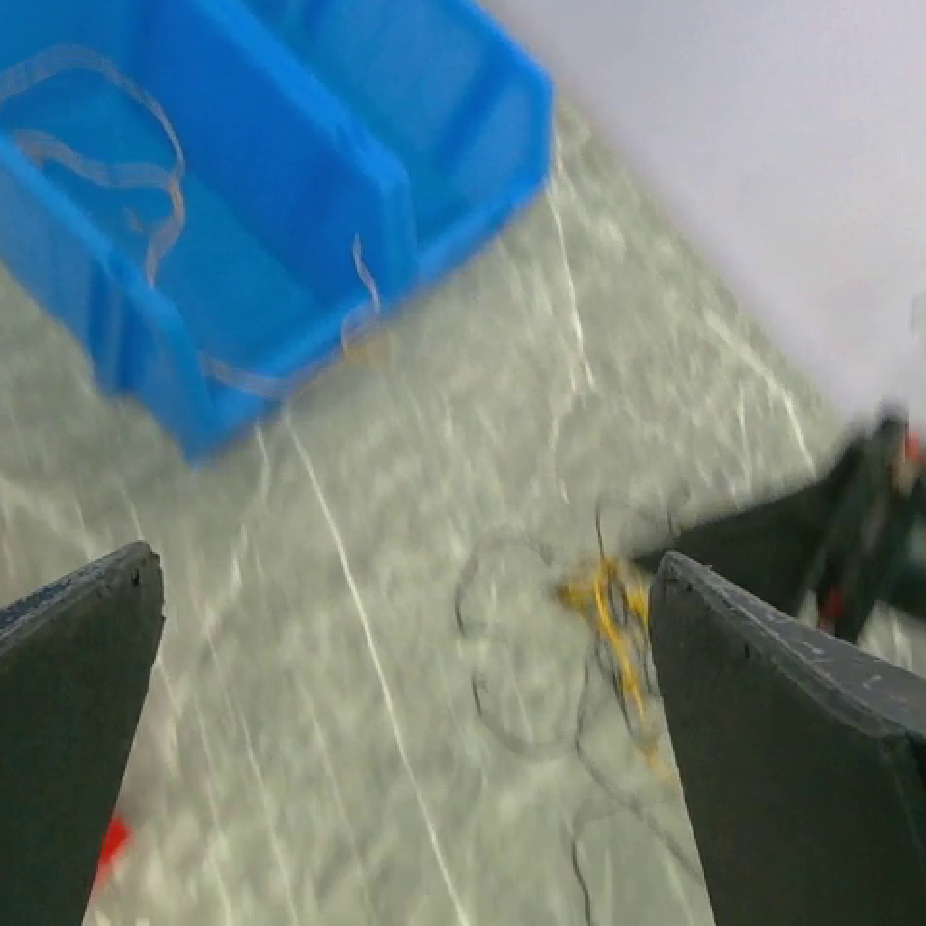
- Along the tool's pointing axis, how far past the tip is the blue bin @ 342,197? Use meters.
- In the gripper's forward direction, the gap from the tips to the blue bin @ 342,197 measures 0.306 m.
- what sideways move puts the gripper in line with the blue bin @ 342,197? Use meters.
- The side-to-side move that centers the gripper on the blue bin @ 342,197 is 0.048 m left.
